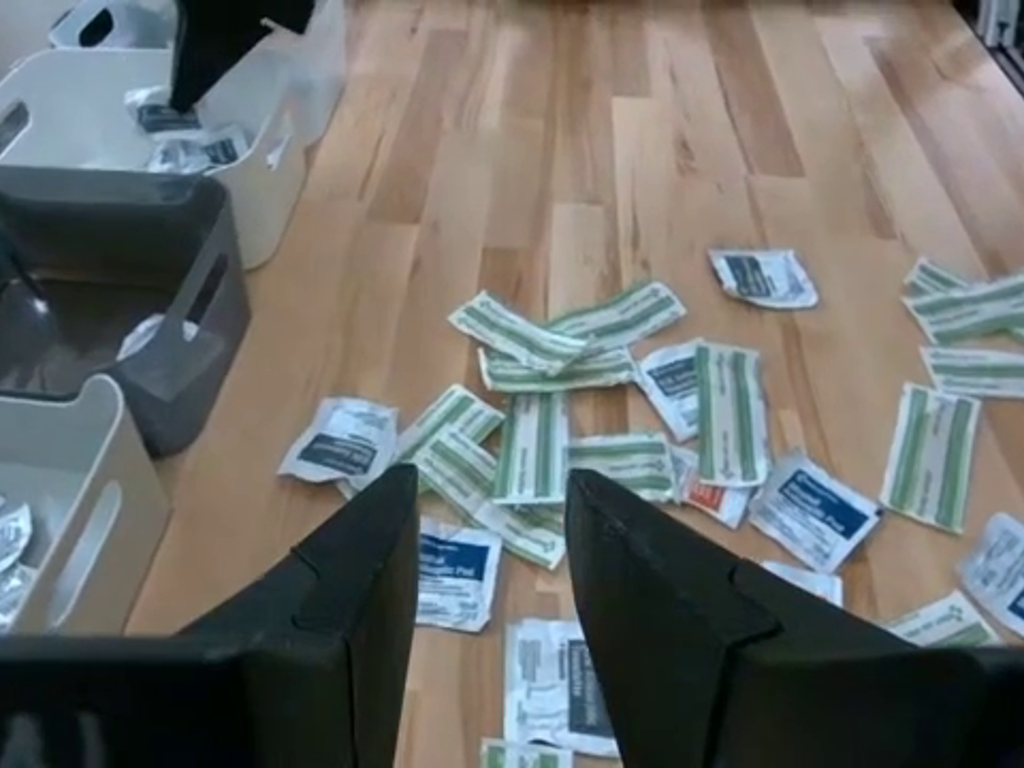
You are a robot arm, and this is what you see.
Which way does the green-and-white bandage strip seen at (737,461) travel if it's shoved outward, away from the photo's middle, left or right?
Right.

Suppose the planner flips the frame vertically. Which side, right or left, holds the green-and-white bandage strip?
Right.

